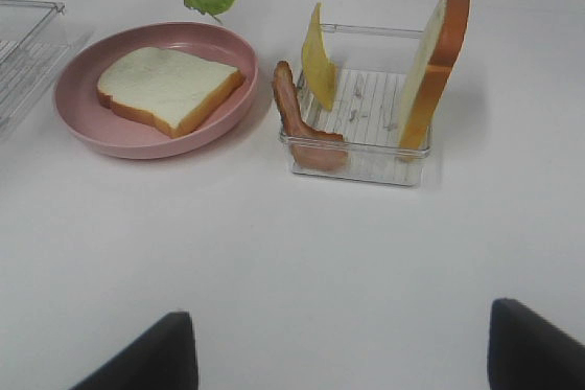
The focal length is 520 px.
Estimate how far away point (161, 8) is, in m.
0.679
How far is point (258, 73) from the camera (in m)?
0.541
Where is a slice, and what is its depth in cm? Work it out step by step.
Position in the image: (168, 89)
Endpoints: (102, 73), (218, 106)
Span in the image = √((218 - 102)² + (106 - 73)²) = 121 px
Real span ≈ 13.1 cm
Distance = focal length × real span / span in the image = 520 × 13.1 / 121 = 56.3 cm
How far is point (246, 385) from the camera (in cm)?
36.0
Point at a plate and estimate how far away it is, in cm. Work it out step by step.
Position in the image: (112, 135)
Endpoints: (55, 108), (257, 74)
Span in the image = √((257 - 55)² + (108 - 74)²) = 205 px
Real span ≈ 19.8 cm
Distance = focal length × real span / span in the image = 520 × 19.8 / 205 = 50.2 cm
